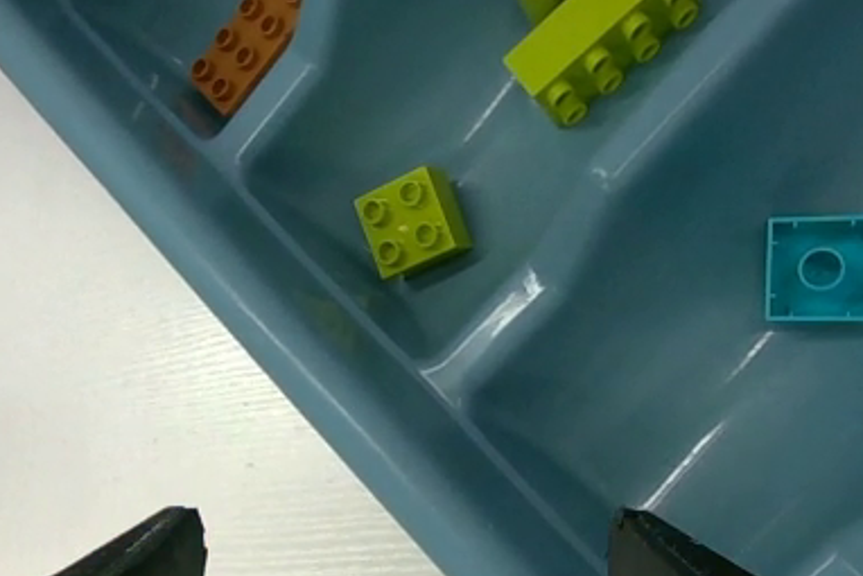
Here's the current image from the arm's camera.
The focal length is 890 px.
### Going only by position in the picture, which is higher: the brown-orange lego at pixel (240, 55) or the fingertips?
the brown-orange lego at pixel (240, 55)

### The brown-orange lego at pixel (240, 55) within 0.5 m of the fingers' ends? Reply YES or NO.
YES

